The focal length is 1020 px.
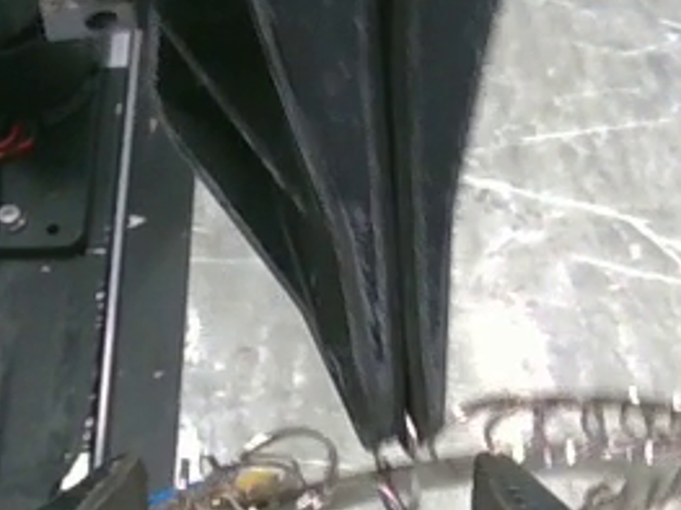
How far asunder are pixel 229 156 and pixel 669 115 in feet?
1.313

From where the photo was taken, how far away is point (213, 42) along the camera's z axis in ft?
0.568

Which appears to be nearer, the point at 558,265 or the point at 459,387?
the point at 459,387

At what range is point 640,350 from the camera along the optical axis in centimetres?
46.8

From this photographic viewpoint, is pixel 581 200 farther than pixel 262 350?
Yes

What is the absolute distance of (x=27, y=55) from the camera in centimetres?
49.7

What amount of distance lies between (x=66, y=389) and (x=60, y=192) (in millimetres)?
105

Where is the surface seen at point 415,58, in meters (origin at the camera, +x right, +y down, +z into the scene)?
(0.011, -0.027, 0.147)

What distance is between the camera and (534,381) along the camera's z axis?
46.1cm

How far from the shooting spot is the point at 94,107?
541 mm

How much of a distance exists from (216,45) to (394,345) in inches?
2.29

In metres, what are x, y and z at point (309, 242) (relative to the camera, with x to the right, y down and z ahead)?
(-0.005, -0.002, 0.174)

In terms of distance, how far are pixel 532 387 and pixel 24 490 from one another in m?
0.231

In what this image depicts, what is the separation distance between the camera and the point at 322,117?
5.77 inches

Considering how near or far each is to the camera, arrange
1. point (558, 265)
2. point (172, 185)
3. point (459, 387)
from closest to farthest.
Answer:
point (459, 387) < point (558, 265) < point (172, 185)

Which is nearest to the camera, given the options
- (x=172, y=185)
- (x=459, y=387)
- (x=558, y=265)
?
(x=459, y=387)

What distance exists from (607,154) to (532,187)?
4.5 cm

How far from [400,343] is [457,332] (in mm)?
316

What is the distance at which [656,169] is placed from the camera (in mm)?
519

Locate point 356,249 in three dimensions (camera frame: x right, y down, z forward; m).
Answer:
(0.002, -0.001, 0.155)

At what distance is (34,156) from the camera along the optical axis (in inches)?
20.59

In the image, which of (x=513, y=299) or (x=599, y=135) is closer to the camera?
(x=513, y=299)

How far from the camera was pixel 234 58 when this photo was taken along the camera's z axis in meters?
0.173
